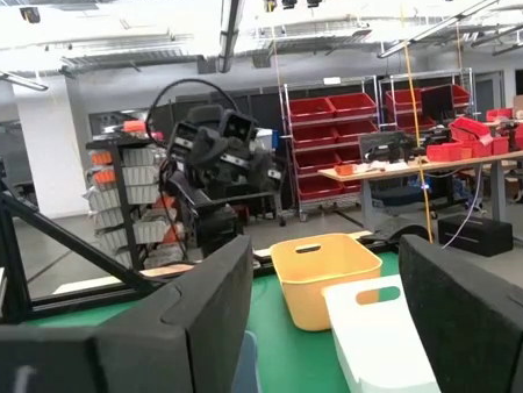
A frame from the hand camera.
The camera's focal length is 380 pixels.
Prompt: How far must the jaws travel forward to reach the level of the white bin at (386, 368)? Use a full sentence.
Response: Along where the gripper points, the separation between its tips and the white bin at (386, 368) is 203 millimetres.

Prompt: pointing at the white bin at (386, 368): required horizontal and vertical move
Use a full sentence.
Response: To aim the arm at the white bin at (386, 368), jog it 91 millimetres right and 257 millimetres down.

